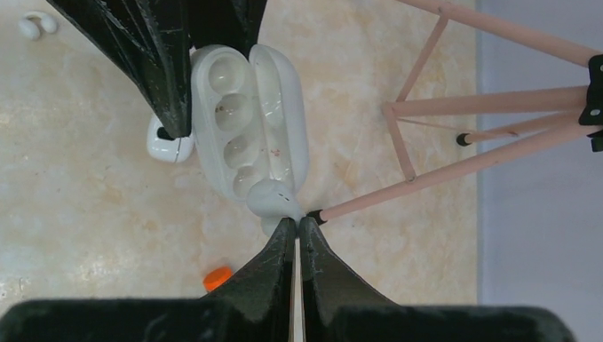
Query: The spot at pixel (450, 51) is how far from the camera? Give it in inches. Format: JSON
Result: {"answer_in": 22.3}
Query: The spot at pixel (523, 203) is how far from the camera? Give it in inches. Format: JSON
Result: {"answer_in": 23.3}
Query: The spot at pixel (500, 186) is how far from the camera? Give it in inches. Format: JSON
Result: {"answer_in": 24.3}
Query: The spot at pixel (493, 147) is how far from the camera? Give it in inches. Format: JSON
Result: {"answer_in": 24.6}
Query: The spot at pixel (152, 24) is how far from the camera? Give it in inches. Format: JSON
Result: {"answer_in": 4.6}
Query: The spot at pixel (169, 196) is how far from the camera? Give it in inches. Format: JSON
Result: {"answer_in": 15.9}
